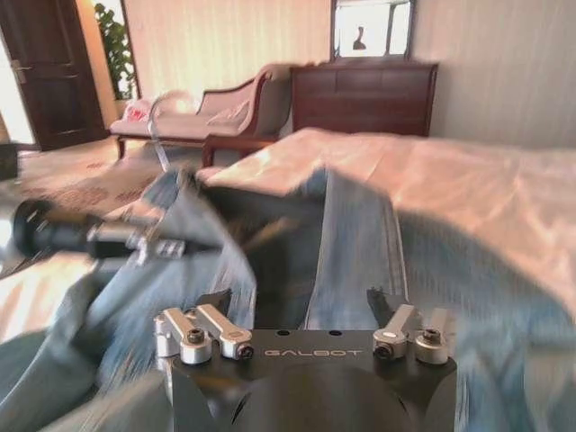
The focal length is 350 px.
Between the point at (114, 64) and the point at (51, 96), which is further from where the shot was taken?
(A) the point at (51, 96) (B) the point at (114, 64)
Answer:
(B) the point at (114, 64)
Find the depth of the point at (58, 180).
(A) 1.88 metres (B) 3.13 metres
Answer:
(B) 3.13 metres
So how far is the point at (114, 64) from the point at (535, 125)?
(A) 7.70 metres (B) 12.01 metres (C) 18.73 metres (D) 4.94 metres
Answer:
(D) 4.94 metres
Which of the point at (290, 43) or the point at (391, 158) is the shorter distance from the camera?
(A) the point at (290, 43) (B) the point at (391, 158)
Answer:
(B) the point at (391, 158)
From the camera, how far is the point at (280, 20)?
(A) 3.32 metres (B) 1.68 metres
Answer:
(A) 3.32 metres
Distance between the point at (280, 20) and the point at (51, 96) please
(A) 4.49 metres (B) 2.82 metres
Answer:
(B) 2.82 metres
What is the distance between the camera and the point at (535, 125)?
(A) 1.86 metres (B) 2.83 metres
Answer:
(B) 2.83 metres
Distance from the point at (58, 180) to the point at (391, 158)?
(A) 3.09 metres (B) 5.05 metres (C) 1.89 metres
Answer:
(A) 3.09 metres
